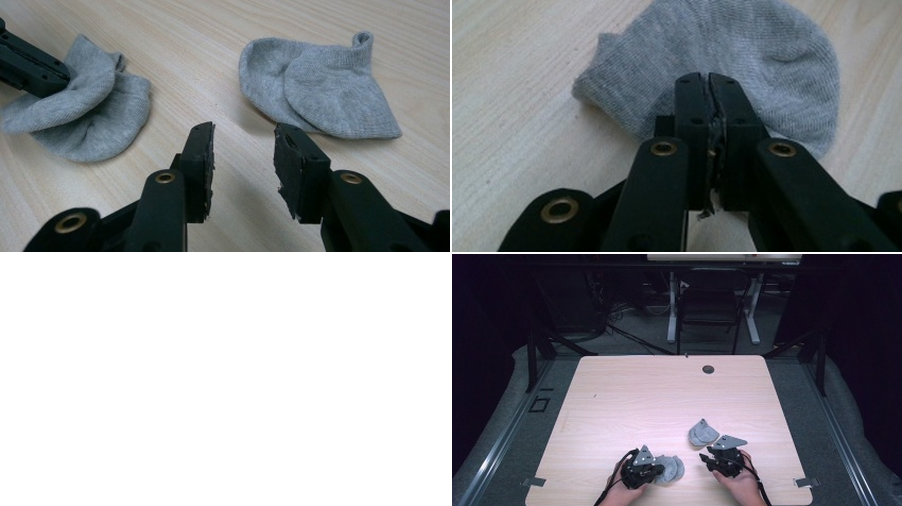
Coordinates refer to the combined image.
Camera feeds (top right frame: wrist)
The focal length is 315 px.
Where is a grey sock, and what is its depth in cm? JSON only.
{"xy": [734, 48], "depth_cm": 11.3}
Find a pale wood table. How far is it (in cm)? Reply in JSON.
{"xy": [480, 5], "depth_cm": 12.9}
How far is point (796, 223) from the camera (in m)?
0.053
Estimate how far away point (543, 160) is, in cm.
10.5
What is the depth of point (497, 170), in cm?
10.2
